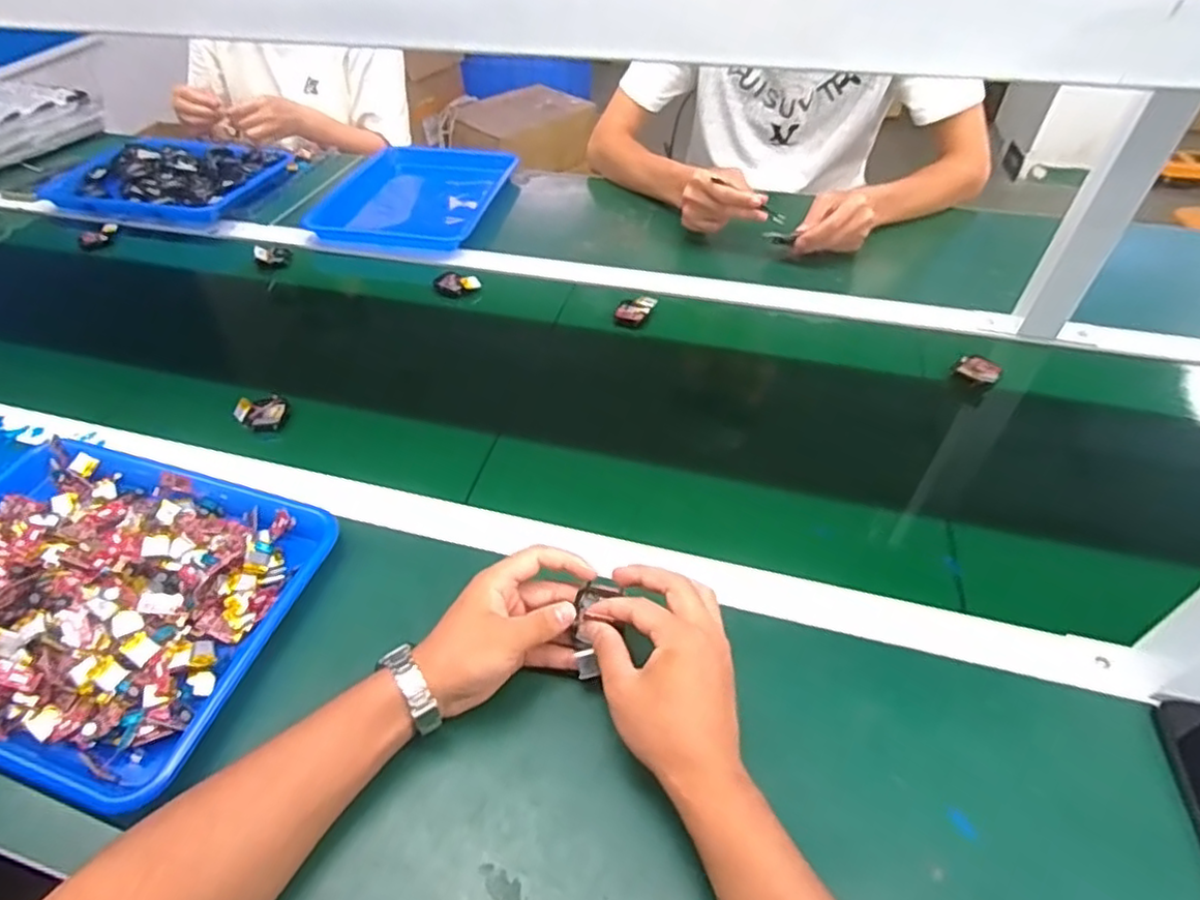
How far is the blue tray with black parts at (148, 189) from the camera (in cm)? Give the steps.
Endpoints: (39, 197), (292, 157)
Real size ≈ 40.1 cm
Apparent size = √((292 − 39)² + (197 − 157)²) = 256 px
Focal length ≈ 670 px
Depth = focal length × real size / apparent size = 670 × 40.1 / 256 = 104.9 cm
